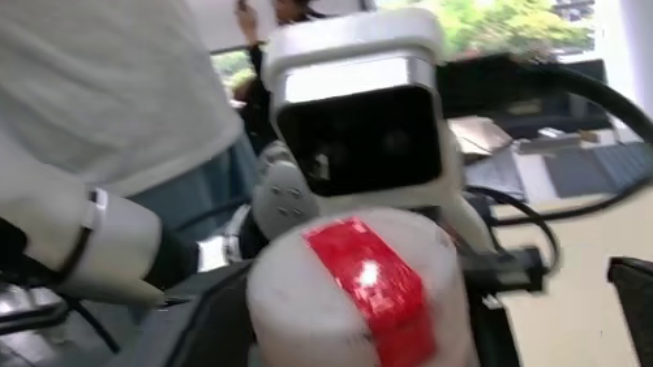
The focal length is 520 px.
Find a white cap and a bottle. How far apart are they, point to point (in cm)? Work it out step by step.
White cap: at (351, 366), depth ~ 8.1 cm
Bottle: at (325, 298), depth ~ 8.4 cm
Offset across the image ~ 1.1 cm
Depth offset = 8.4 - 8.1 = 0.3 cm
Distance = sqrt(offset across the image**2 + depth offset**2) = sqrt(1.1**2 + 0.3**2) = 1.1 cm
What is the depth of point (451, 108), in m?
0.135
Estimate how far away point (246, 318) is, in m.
0.091
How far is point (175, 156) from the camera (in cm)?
84.5
